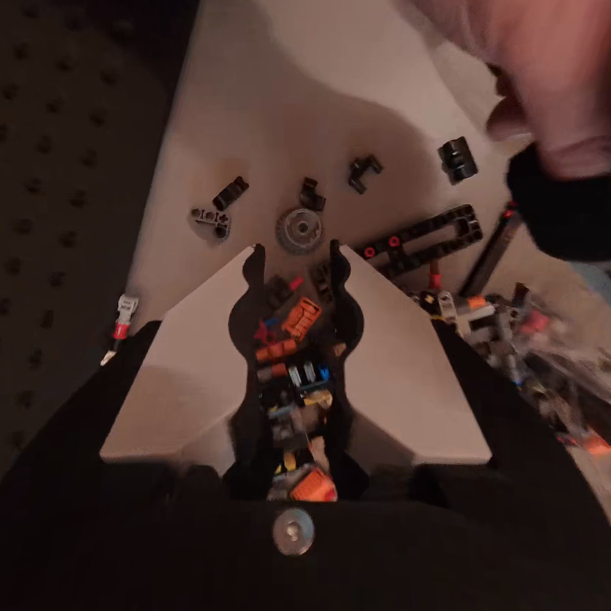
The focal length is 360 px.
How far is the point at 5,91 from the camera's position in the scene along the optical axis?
17.3 centimetres

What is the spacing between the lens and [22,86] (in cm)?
17.2

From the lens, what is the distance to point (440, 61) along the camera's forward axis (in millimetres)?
209

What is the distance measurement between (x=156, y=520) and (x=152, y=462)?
0.01m

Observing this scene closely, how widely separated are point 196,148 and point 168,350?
160 mm

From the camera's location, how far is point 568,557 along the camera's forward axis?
0.178ft

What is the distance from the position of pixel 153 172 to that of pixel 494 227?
20.8 cm

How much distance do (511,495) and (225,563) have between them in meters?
0.04

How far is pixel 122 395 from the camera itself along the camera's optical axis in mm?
74

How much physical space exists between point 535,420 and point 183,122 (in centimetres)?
21.6

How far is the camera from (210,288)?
104 millimetres

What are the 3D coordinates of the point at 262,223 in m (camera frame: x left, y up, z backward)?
(0.026, 0.050, -0.211)

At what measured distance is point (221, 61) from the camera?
0.20 m

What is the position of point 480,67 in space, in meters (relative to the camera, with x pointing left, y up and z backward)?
(-0.106, 0.146, -0.212)

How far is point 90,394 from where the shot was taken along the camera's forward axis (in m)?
0.07

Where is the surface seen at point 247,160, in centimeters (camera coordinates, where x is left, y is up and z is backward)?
(3.5, 8.7, -20.6)

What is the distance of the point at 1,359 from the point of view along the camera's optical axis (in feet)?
0.61
